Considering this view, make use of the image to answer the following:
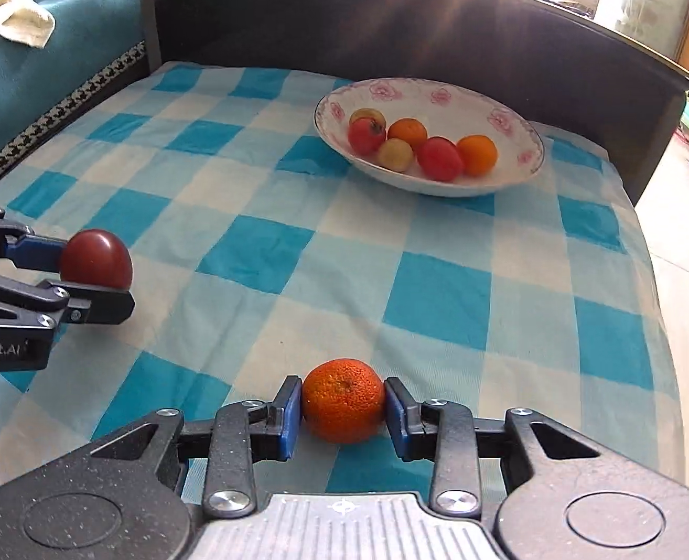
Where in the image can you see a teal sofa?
[30, 75]

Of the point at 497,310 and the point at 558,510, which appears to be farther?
the point at 497,310

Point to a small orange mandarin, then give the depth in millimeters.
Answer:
[344, 408], 120 millimeters

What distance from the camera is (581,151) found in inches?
11.74

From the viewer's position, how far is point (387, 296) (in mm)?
203

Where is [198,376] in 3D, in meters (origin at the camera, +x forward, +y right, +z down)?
(0.168, -0.068, 0.044)

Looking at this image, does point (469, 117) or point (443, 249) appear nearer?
point (443, 249)

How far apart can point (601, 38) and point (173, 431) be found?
0.40m

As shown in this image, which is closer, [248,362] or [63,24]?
[248,362]

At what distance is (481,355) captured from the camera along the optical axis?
0.587 ft

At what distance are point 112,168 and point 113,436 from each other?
285 mm

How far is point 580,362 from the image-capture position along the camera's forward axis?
174 millimetres

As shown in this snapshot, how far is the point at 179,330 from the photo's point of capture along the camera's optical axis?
0.18 m

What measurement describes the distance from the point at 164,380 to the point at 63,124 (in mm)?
367

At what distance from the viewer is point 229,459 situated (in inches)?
2.68

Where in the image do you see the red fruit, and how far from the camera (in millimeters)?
(95, 259), 156 millimeters

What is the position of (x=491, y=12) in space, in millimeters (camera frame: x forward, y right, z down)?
(270, 130, -241)

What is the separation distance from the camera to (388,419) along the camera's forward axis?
4.56 inches

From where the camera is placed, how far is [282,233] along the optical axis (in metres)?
0.23

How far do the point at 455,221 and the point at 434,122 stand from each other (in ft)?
0.41
